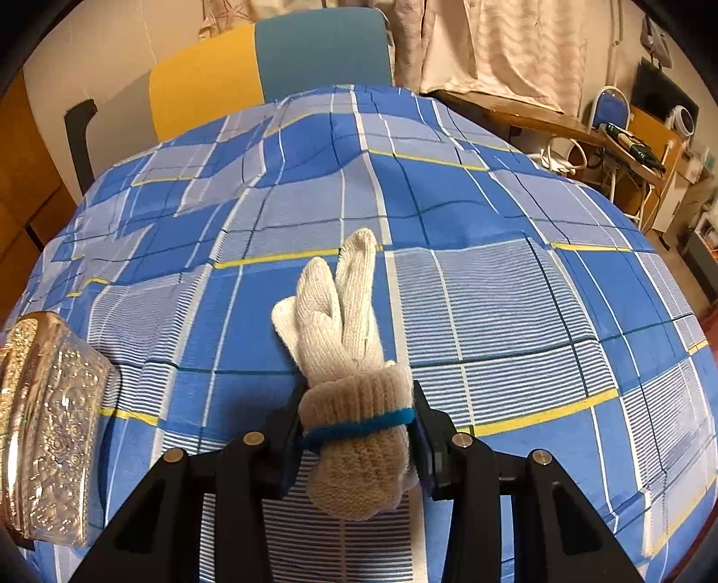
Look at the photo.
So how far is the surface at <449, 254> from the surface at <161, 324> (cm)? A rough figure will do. 27 cm
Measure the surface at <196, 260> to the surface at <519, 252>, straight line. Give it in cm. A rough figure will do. 32 cm
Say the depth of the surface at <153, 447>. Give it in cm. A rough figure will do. 14 cm
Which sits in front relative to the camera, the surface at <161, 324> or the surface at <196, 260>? the surface at <161, 324>
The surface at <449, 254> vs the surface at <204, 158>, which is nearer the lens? the surface at <449, 254>
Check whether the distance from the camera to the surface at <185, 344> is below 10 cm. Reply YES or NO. NO
